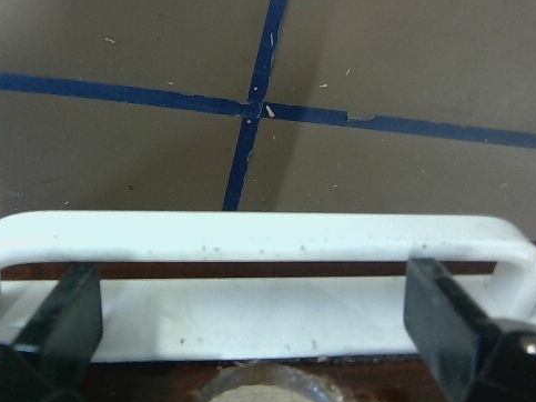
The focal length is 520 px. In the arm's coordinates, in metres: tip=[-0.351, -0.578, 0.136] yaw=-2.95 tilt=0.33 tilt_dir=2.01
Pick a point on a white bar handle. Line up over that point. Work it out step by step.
White bar handle: at (250, 238)
Spot straight below the gripper: (217, 84)
Offset right in the picture ≈ -0.002 m
Offset up in the picture ≈ 0.018 m, ignoring height (the point only appears below the landing spot because of the viewpoint)
Picture right, in the arm's axes = (cos(yaw), sin(yaw)) = (cos(-2.95), sin(-2.95)) = (-0.982, -0.190)
Picture up, in the arm's axes = (-sin(yaw), cos(yaw)) = (0.190, -0.982)
Move = offset right · picture right + offset up · picture up = -0.002 · (-0.982, -0.190) + 0.018 · (0.190, -0.982) = (0.005, -0.017) m
Target = tip + move = (-0.351, -0.578) + (0.005, -0.017) = (-0.346, -0.595) m
Distance to move = √(0.005² + (-0.017)²) = 0.018 m
Lined up already (within 0.02 m)? 0.018 < 0.02, so yes
